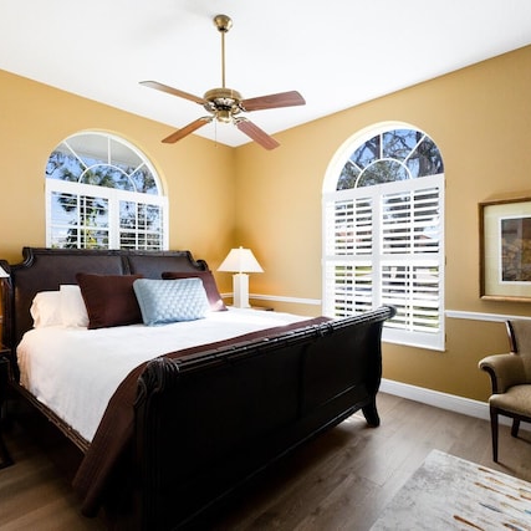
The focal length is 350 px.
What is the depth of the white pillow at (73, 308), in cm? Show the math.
Edge pixels: (72, 284), (74, 327)
Physical span ≈ 34.5 cm
Span in the image = sqrt((74 - 72)^2 + (327 - 284)^2) = 43 px
Distance = focal length * physical span / span in the image = 350 * 34.5 / 43 = 280.8 cm
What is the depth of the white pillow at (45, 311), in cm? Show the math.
Edge pixels: (45, 291), (45, 327)
Physical span ≈ 28.4 cm
Span in the image = 327 - 291 = 36 px
Distance = focal length * physical span / span in the image = 350 * 28.4 / 36 = 276.1 cm
